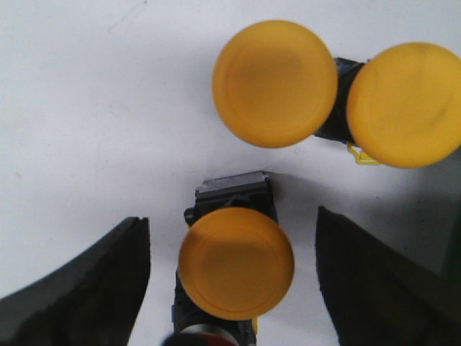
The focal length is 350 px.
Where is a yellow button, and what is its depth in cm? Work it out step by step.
Pixel: (276, 75)
Edge pixels: (218, 111), (331, 55)
Span in pixels = √((331 - 218)² + (111 - 55)²) = 126 px
Real span ≈ 3.8 cm
Depth = focal length × real span / span in pixels = 350 × 3.8 / 126 = 10.6 cm
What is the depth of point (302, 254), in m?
0.193
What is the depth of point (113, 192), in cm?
19.0
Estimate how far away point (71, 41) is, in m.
0.179
